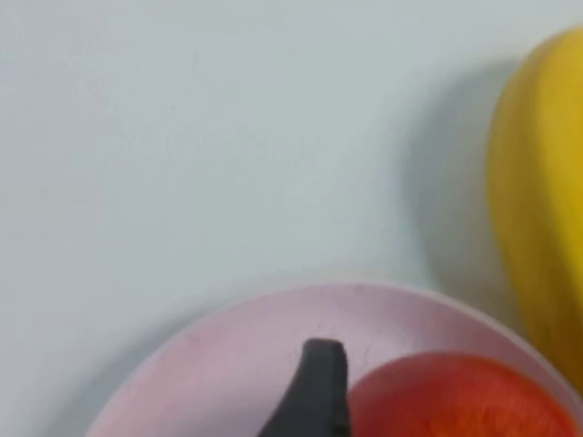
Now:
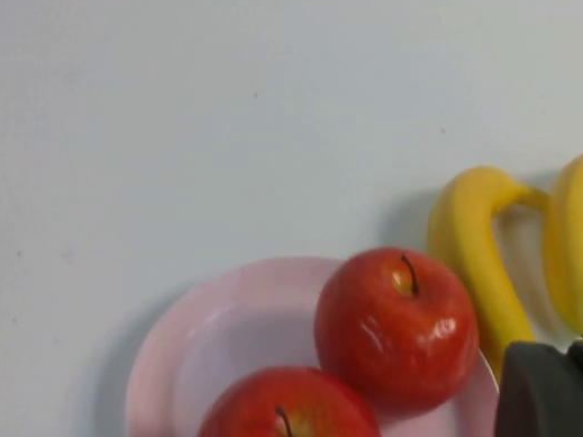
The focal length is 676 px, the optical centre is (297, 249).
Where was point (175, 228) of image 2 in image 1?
[68, 236]
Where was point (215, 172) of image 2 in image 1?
[113, 105]
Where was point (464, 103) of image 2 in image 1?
out of view
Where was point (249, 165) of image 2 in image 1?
[168, 81]
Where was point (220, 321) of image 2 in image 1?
[175, 428]
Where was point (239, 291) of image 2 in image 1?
[196, 369]
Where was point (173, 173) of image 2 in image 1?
[44, 119]
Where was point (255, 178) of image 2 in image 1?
[182, 106]
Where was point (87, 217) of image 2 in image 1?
out of view
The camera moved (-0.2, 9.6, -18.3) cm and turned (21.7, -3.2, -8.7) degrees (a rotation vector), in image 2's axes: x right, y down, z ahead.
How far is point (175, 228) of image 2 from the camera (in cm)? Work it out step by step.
Match in image 1: (68, 236)
Lens distortion: small
With the camera's turn undone = (68, 236) rotated by (-21.7, 3.2, 8.7) degrees = (83, 465)
Disparity in y = 465 − 228 = 237 px
Pixels from centre = 465 − 249 = 216 px
Depth = (focal length × move down − pixels from centre × move ahead) / disparity = (676 × 9.6 − 216 × (-18.3)) / 237 = (6489.6 − (-3952.8)) / 237 = 10442.4 / 237 = 44.1 cm
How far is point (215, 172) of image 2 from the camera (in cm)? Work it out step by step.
Match in image 1: (113, 105)
Lens distortion: small
With the camera's turn undone = (113, 105) rotated by (-21.7, 3.2, 8.7) degrees = (159, 341)
Disparity in y = 341 − 172 = 169 px
Pixels from centre = 341 − 249 = 92 px
Depth = (focal length × move down − pixels from centre × move ahead) / disparity = (676 × 9.6 − 92 × (-18.3)) / 169 = (6489.6 − (-1683.6)) / 169 = 8173.2 / 169 = 48.4 cm
